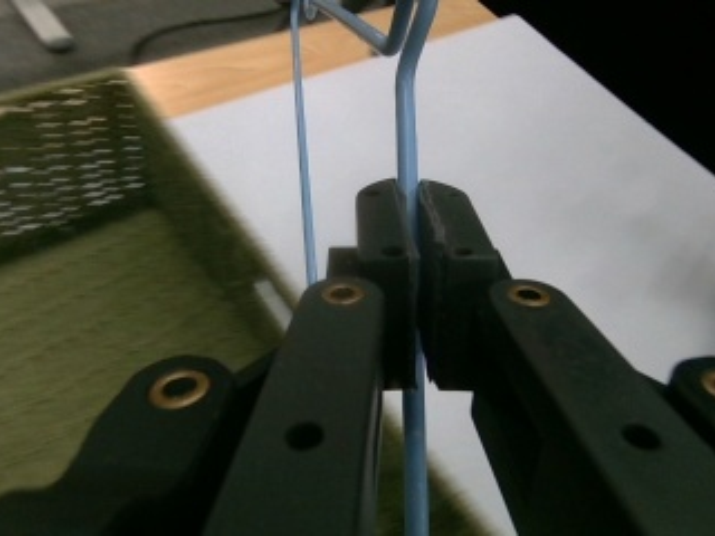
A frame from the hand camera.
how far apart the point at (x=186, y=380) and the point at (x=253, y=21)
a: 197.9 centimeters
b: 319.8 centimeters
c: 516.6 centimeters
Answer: a
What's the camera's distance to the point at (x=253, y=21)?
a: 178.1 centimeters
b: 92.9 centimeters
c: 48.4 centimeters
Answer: a
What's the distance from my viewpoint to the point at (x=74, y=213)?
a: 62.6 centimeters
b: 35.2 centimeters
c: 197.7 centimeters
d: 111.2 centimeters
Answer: b
